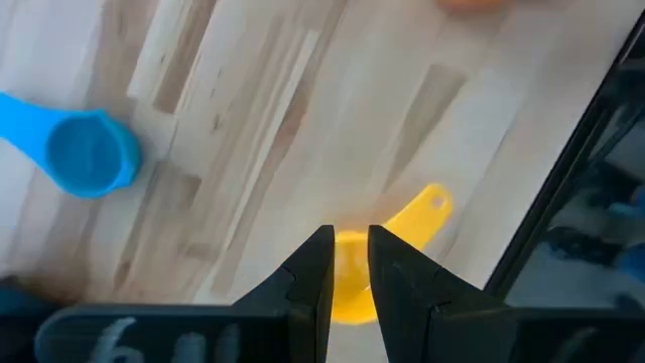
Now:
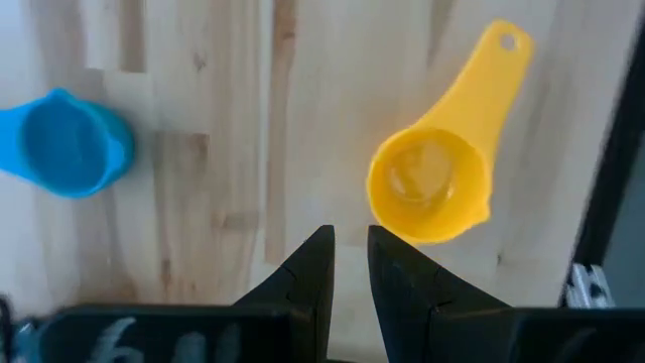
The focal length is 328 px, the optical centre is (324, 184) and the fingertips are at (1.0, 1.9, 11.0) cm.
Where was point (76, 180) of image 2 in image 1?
[83, 183]
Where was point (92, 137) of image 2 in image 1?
[109, 155]
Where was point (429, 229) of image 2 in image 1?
[353, 310]
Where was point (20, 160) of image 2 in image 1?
[43, 154]
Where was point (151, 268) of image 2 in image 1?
[111, 268]
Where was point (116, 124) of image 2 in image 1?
[133, 149]
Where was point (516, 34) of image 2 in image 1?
[444, 197]
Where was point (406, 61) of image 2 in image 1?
[369, 182]
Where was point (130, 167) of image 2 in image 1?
[128, 185]
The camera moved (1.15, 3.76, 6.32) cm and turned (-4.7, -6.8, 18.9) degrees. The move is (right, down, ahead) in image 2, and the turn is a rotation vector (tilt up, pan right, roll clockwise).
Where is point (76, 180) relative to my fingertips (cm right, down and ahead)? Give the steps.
Match in image 1: (83, 183)
Lens distortion: small
Without the rotation = (83, 183) rotated by (4.7, 6.8, -18.9) degrees = (146, 224)
Parallax in x = 146 - 76 = 70 px
Pixels from centre = 146 - 324 = -178 px
Depth = (focal length * move right - pixels from centre * move ahead) / parallax = (328 * 1.15 - (-178) * 6.32) / 70 = (377.2 - (-1124.96)) / 70 = 1502.16 / 70 = 21.5 cm
Right of the camera: about -16.6 cm
Down from the camera: about -0.2 cm
Offset = (right, down, depth) - fingertips = (-16.6, -0.2, 21.5) - (1.0, 1.9, 11.0) = (-17.6, -2.1, 10.5) cm
Would closing now pinch that exact spot? no
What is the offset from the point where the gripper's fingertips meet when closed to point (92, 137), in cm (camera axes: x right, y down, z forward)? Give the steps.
Match in image 1: (109, 155)
Lens distortion: small
Without the rotation = (109, 155) rotated by (4.7, 6.8, -18.9) degrees = (158, 192)
Parallax in x = 158 - 92 = 66 px
Pixels from centre = 158 - 324 = -166 px
Depth = (focal length * move right - pixels from centre * move ahead) / parallax = (328 * 1.15 - (-166) * 6.32) / 66 = (377.2 - (-1049.12)) / 66 = 1426.32 / 66 = 21.6 cm
Right of the camera: about -15.5 cm
Down from the camera: about -3.1 cm
Offset = (right, down, depth) - fingertips = (-15.5, -3.1, 21.6) - (1.0, 1.9, 11.0) = (-16.5, -5.0, 10.6) cm
Would closing now pinch that exact spot? no
